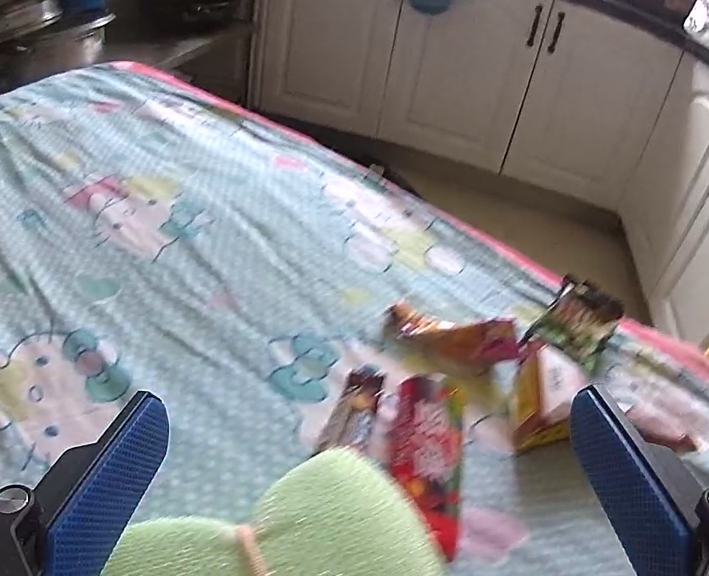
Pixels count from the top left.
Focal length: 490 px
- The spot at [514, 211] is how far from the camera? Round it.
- 152 cm.
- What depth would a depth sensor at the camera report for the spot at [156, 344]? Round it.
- 25 cm.
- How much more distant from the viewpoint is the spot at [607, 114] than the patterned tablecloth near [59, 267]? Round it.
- 98 cm.
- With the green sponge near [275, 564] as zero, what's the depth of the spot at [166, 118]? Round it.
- 29 cm.
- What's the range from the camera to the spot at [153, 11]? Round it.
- 112 cm.
